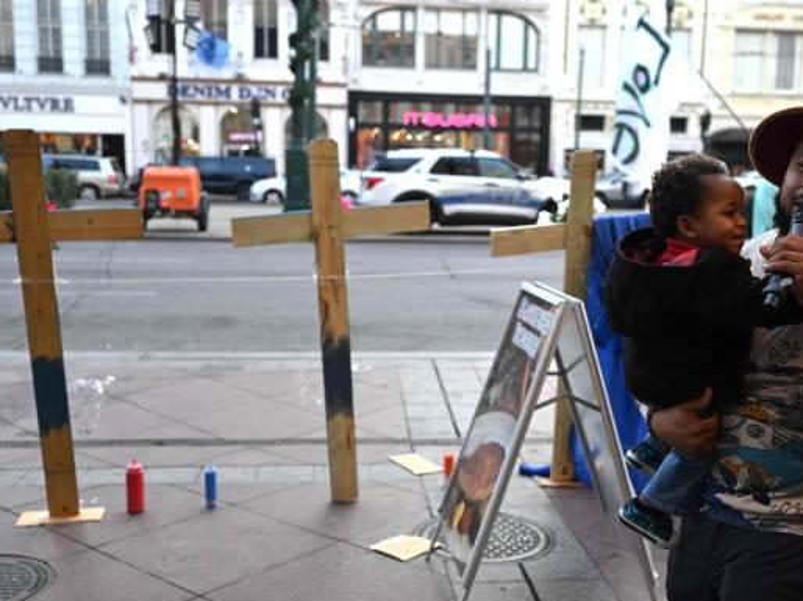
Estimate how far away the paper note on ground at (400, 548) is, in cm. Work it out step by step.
Opposite edges: (369, 546), (440, 546)
Real size ≈ 32.8 cm
Apparent size = 440 - 369 = 71 px
Focal length ≈ 870 px
Depth = focal length × real size / apparent size = 870 × 32.8 / 71 = 401.9 cm
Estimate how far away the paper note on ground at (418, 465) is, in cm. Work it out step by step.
Opposite edges: (388, 457), (441, 472)
Real size ≈ 32.5 cm
Apparent size = √((441 - 388)² + (472 - 457)²) = 55 px
Depth = focal length × real size / apparent size = 870 × 32.5 / 55 = 514.1 cm
